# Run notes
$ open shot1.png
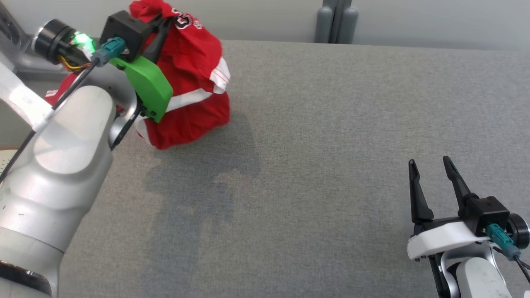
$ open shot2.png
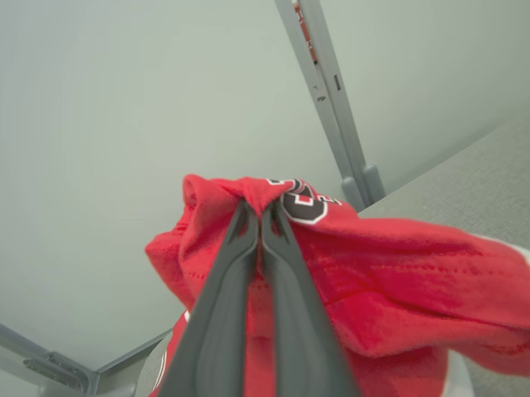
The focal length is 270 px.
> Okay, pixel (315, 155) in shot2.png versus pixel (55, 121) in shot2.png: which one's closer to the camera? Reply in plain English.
It looks like pixel (55, 121) in shot2.png is nearer.
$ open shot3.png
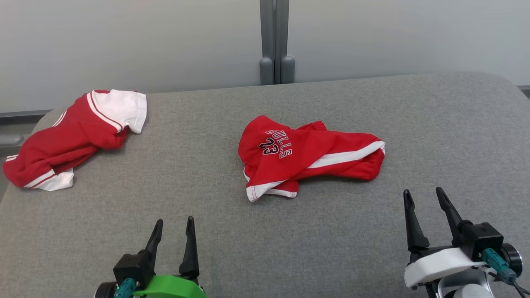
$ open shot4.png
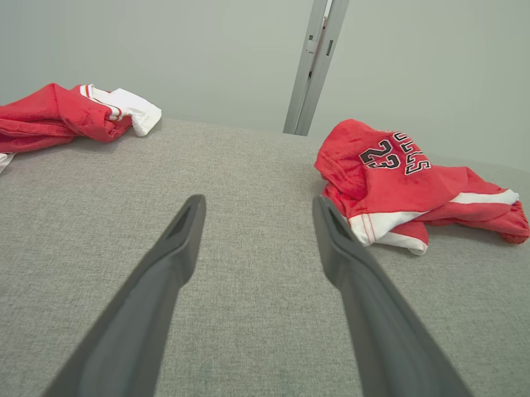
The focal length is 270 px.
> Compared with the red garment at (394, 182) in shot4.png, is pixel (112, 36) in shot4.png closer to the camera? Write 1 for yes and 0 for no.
0
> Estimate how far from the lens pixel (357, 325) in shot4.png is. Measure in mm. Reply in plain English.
It's roughly 68 mm from the lens.
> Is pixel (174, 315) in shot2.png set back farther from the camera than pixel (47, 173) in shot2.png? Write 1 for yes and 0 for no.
1
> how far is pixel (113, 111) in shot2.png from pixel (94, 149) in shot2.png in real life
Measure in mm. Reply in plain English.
My estimate is 88 mm.
